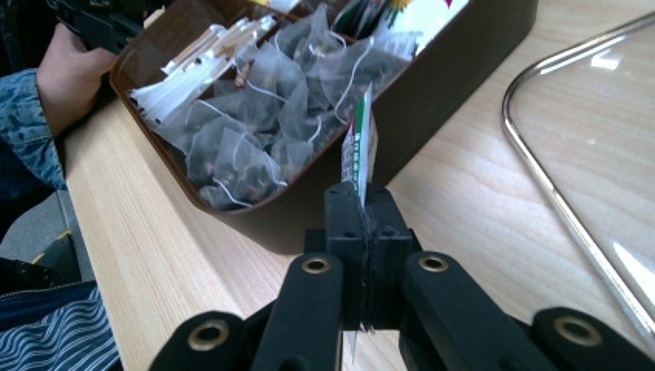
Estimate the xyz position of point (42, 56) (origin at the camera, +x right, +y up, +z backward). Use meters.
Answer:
(-0.316, 0.143, -0.371)

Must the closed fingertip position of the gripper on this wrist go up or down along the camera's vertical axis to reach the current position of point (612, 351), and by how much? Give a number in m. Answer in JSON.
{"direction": "down", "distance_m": 0.018}

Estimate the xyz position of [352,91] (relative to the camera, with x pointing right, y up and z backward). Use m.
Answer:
(0.014, 0.050, -0.179)

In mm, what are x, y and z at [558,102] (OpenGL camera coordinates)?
(129, 46, -186)

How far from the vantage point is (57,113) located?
1.187 feet

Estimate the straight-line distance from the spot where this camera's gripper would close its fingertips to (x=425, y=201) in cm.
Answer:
8.9

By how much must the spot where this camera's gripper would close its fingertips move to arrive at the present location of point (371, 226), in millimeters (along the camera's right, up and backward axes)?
(2, -4, 27)

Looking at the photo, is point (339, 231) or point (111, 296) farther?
point (111, 296)

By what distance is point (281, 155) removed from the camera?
0.173 meters

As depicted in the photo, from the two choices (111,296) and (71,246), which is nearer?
(111,296)

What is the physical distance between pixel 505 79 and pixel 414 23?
6.6cm

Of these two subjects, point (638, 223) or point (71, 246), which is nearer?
point (638, 223)

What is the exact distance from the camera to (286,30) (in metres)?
0.218

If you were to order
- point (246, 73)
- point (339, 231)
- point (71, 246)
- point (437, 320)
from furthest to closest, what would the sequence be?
point (71, 246)
point (246, 73)
point (339, 231)
point (437, 320)

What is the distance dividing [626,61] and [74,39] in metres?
0.465

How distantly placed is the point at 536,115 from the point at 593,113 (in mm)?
26

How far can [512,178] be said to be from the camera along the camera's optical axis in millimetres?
176

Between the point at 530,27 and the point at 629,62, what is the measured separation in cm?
5.7

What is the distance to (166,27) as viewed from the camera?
0.992ft

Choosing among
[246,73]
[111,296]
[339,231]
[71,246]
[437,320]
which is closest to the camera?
[437,320]

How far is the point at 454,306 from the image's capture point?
0.058 m

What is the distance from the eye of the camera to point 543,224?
0.160 meters

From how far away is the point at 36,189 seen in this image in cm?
38.1

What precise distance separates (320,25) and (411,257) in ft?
0.568

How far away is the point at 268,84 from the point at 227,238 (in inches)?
4.21

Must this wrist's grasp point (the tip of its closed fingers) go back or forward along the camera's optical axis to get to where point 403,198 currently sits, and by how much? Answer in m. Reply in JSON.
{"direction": "forward", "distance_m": 0.081}

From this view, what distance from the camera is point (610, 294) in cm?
13.8
